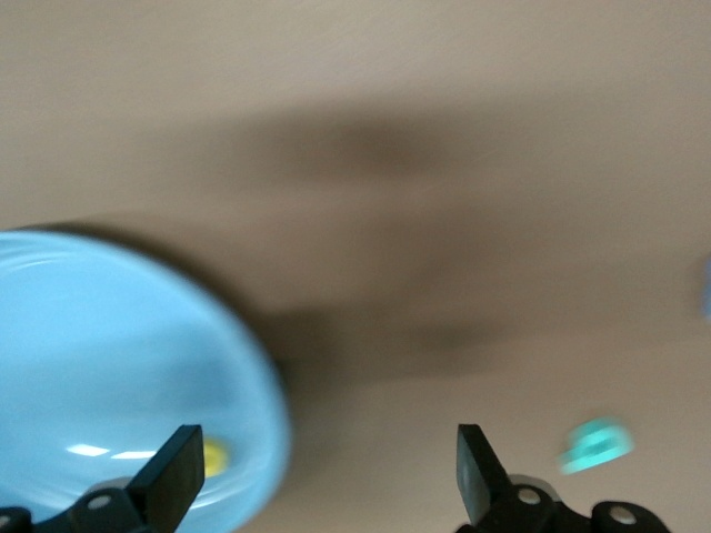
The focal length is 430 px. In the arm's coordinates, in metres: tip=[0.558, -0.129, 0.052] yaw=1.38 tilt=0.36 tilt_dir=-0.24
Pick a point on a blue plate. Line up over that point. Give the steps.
Blue plate: pixel (111, 355)
Going straight down, the gripper lands at: (339, 345)
Offset right in the picture ≈ -0.114 m
Offset up in the picture ≈ -0.001 m
Picture right, in the arm's axes = (cos(yaw), sin(yaw)) = (cos(1.38), sin(1.38)) = (0.190, 0.982)
Picture up, in the arm's axes = (-sin(yaw), cos(yaw)) = (-0.982, 0.190)
Move = offset right × picture right + offset up × picture up = -0.114 × (0.190, 0.982) + (-0.001) × (-0.982, 0.190) = (-0.021, -0.112) m
Goal = tip + move = (0.558, -0.129) + (-0.021, -0.112) = (0.537, -0.241) m
Length of the move = √((-0.021)² + (-0.112)²) = 0.114 m
Lined up before the move (within 0.02 m)? 0.114 ≥ 0.02, so no
